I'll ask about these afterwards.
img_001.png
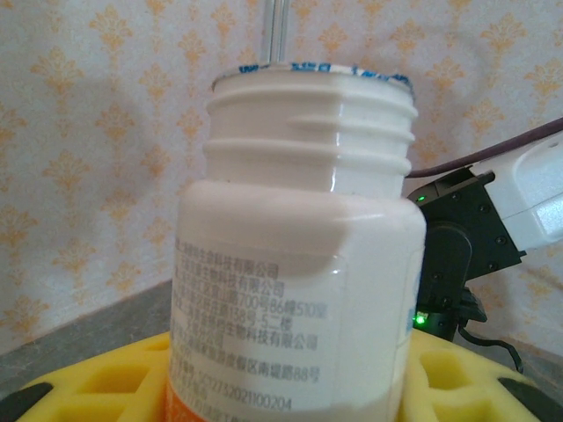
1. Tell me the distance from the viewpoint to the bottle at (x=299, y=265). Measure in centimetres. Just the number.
5.1
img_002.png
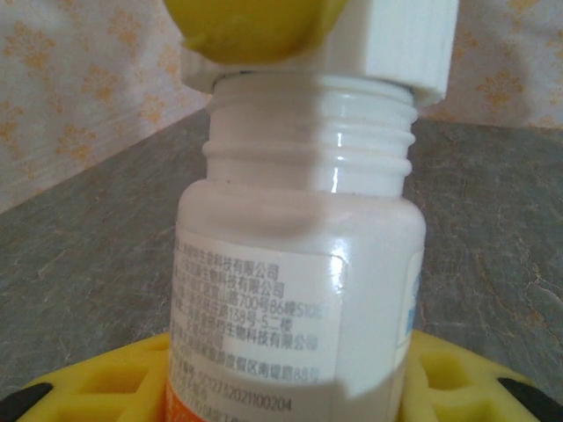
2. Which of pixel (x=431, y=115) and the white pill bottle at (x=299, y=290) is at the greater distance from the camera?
pixel (x=431, y=115)
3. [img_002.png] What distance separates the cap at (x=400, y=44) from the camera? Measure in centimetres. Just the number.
4.9
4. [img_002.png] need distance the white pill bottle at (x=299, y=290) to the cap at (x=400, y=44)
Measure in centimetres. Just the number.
3.8
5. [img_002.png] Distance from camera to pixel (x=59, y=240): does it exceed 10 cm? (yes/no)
Yes
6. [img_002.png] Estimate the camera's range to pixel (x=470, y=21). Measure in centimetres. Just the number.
48.3
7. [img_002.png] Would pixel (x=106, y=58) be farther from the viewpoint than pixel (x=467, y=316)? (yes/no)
Yes
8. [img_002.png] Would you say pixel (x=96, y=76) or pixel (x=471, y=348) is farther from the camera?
pixel (x=96, y=76)
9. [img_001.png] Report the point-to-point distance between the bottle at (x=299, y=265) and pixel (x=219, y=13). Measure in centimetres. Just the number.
67.3
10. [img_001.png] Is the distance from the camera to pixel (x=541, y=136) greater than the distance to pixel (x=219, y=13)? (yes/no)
No
